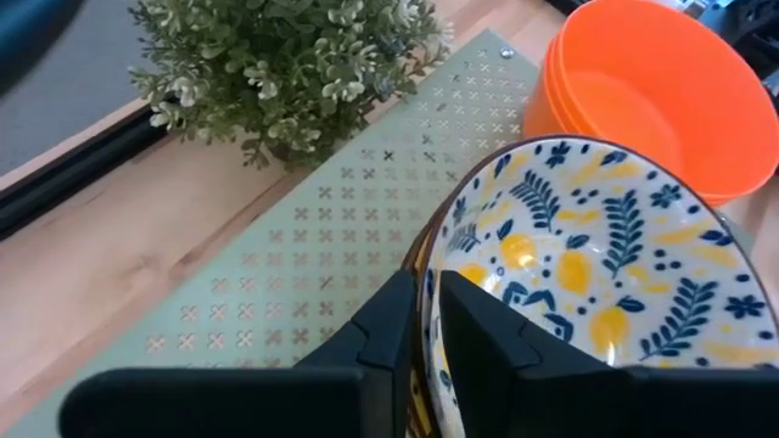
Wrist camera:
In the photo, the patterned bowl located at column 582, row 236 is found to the right of the gripper.
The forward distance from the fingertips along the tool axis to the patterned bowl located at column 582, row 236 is 5 cm.
